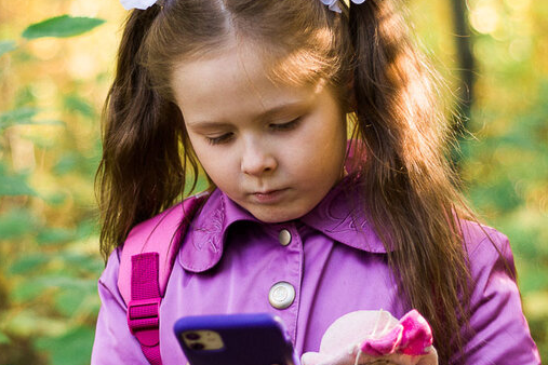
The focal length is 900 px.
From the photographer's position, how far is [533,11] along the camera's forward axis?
773 cm

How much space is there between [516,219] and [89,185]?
2298 millimetres

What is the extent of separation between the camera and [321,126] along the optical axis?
1.58 metres

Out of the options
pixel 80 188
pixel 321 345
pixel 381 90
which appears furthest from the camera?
pixel 80 188

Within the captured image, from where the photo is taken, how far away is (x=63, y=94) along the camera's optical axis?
4.94m

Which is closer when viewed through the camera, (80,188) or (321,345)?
(321,345)

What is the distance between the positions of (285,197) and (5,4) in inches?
265

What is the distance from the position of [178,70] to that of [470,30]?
15.6ft

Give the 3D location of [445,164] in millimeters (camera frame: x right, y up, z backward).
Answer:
(324, 33, -1797)

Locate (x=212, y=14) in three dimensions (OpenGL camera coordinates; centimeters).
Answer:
(-11, 30, -159)

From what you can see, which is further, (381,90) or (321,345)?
(381,90)

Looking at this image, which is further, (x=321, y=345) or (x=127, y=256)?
(x=127, y=256)

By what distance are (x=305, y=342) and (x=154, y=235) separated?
15.3 inches

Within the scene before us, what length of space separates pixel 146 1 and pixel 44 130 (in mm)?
5474

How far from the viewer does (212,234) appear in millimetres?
1684

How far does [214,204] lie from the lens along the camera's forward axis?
1.74 metres

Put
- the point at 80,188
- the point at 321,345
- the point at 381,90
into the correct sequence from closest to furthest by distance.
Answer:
the point at 321,345
the point at 381,90
the point at 80,188

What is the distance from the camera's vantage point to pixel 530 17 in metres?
7.85

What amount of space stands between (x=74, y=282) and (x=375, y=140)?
128 cm

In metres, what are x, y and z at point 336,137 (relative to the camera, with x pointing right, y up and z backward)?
(0.11, 0.08, -1.63)

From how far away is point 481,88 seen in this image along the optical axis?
652cm

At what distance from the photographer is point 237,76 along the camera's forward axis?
151 centimetres

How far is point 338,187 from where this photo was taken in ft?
5.60
